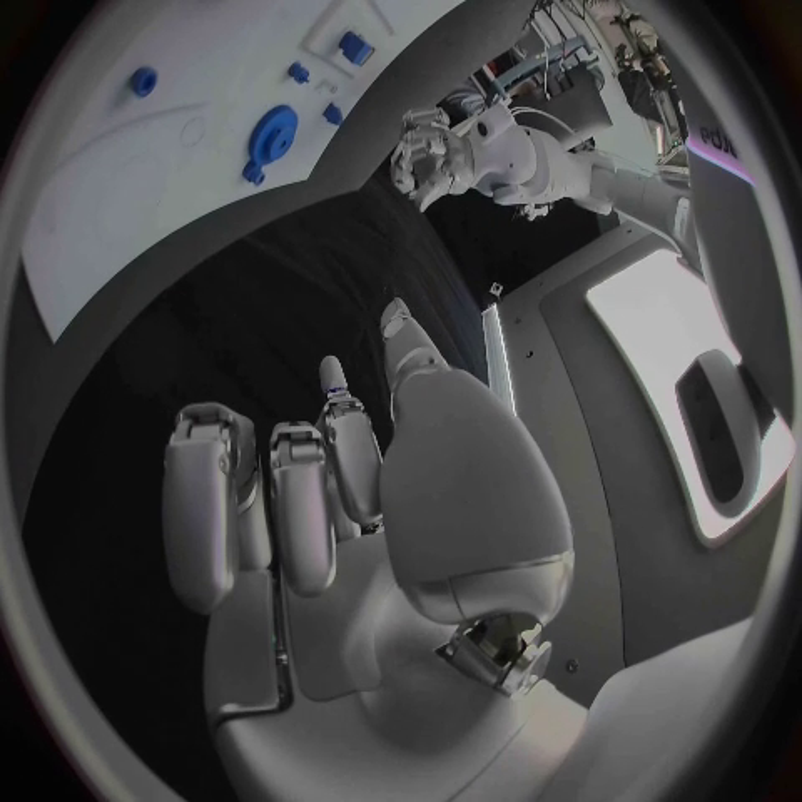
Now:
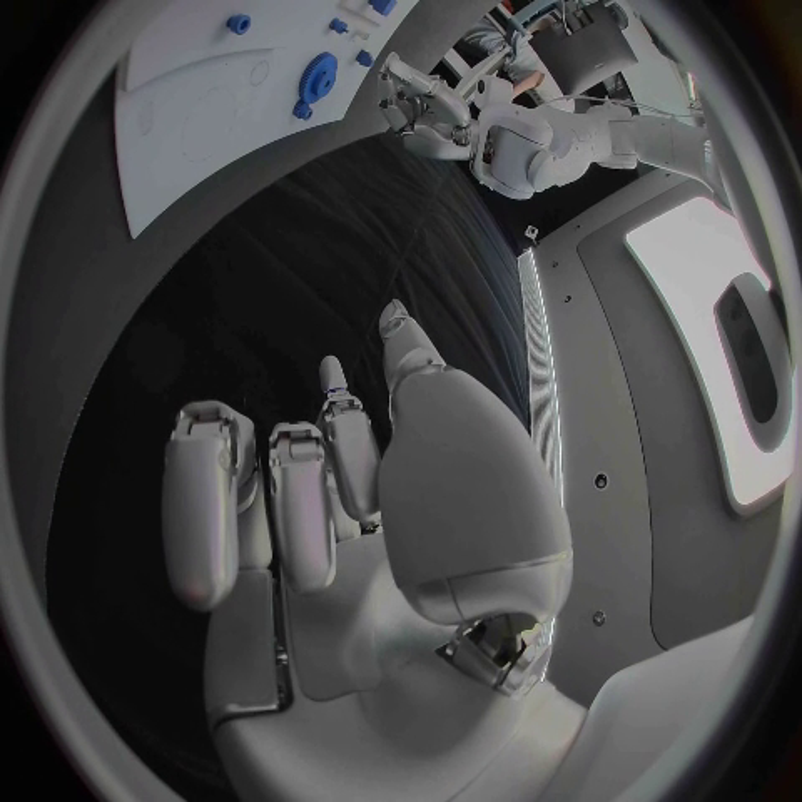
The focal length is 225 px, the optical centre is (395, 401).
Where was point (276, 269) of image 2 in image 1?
[232, 328]
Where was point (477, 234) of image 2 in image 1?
[444, 291]
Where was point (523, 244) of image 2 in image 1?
[488, 300]
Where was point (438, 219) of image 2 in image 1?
[406, 276]
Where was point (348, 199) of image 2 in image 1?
[316, 253]
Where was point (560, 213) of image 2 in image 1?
[525, 270]
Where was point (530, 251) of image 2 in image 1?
[494, 306]
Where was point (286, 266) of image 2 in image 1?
[243, 325]
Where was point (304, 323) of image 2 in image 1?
[259, 391]
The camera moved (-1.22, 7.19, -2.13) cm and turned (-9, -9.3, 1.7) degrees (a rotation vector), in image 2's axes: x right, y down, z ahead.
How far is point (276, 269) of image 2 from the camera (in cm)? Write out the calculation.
Match in image 1: (232, 328)
Lens distortion: too large to triangulate
Estimated depth: about 50.5 cm
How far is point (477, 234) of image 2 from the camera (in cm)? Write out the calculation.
Match in image 1: (444, 291)
Lens distortion: too large to triangulate
Estimated depth: about 168.4 cm
